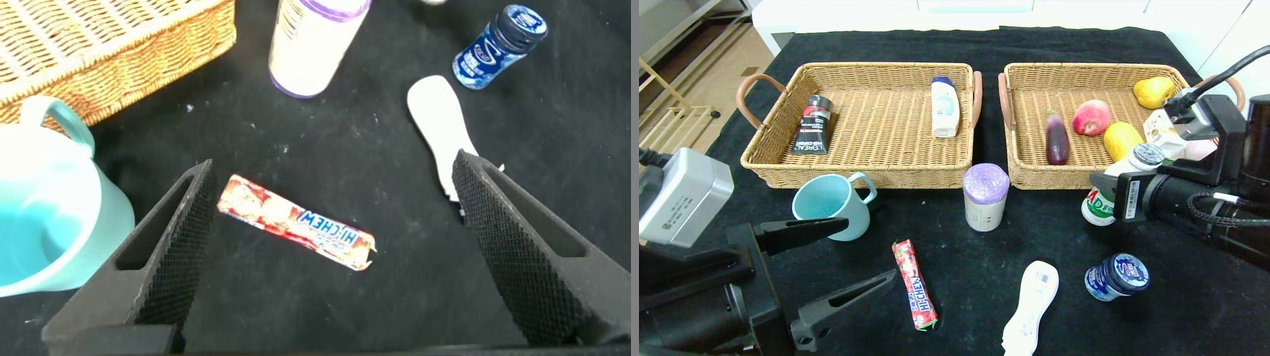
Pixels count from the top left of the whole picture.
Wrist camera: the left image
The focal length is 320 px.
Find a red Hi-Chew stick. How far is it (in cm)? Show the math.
Location: (295, 222)
Edges: (224, 190), (369, 256)
Size in pixels = √((369 - 224)² + (256 - 190)²) = 159 px
Physical size ≈ 12.5 cm
Distance = focal length × physical size / size in pixels = 320 × 12.5 / 159 = 25.2 cm
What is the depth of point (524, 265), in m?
0.081
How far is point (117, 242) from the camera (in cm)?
18.5
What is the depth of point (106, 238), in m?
0.168
